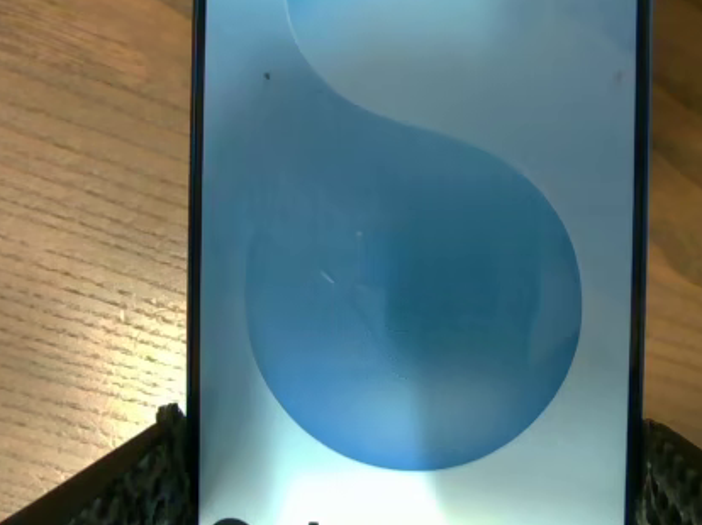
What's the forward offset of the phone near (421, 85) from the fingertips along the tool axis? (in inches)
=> 0.4
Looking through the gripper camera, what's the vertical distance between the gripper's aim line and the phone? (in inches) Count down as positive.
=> -2.4
